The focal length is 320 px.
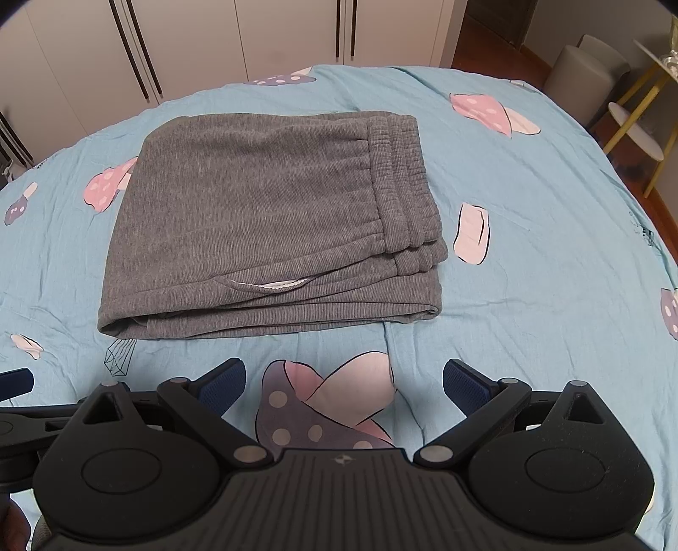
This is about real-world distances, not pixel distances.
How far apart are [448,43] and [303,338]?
1.391 m

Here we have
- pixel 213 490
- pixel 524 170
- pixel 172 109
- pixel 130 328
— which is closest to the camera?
pixel 213 490

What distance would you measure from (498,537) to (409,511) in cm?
1.5

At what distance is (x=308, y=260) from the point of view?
233 millimetres

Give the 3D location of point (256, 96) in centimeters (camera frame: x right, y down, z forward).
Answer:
(-14.1, -30.6, 42.4)

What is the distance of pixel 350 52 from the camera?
3.300 feet

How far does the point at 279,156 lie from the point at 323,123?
0.177 ft

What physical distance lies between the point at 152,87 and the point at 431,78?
1.124m

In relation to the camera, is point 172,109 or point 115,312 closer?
point 115,312

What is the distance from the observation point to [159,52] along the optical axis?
776 millimetres

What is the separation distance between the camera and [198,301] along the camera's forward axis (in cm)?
22.0

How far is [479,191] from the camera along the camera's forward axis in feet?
1.094

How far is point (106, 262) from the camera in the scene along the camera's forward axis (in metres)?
0.255

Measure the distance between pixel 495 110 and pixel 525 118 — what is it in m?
0.055

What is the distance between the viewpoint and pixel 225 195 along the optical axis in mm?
282

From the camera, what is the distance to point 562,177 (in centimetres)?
34.6

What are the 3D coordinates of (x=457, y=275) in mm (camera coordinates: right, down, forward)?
(110, -12, 295)

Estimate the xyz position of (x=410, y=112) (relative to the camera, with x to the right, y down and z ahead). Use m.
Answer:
(0.093, -0.251, 0.395)

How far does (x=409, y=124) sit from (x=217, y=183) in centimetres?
19.7

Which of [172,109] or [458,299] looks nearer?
[458,299]

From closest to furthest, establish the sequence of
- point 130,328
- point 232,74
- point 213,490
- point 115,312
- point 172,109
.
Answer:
point 213,490 → point 115,312 → point 130,328 → point 172,109 → point 232,74

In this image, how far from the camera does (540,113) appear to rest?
1.350 feet

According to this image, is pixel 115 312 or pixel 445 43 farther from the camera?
pixel 445 43
